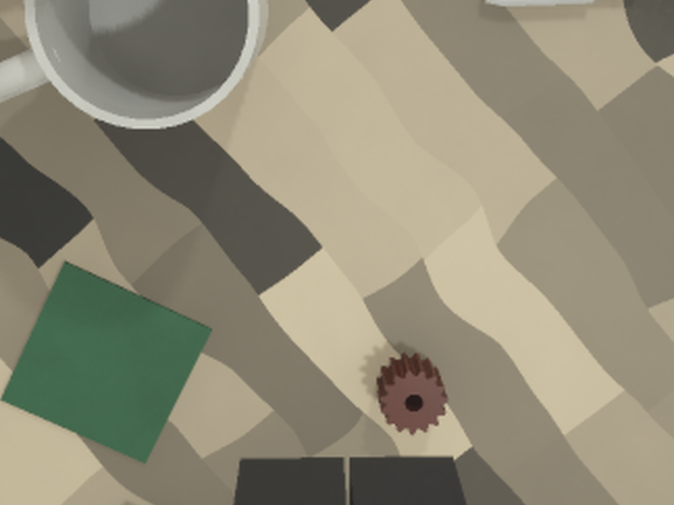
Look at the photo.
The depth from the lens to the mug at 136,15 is 38 centimetres.
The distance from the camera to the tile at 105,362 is 42 centimetres.
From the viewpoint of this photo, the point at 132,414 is 42 centimetres away.
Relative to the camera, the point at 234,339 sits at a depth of 42 centimetres.
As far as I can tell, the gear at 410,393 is 40 centimetres from the camera.
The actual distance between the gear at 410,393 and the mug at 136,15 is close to 18 centimetres.
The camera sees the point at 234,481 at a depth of 43 centimetres.
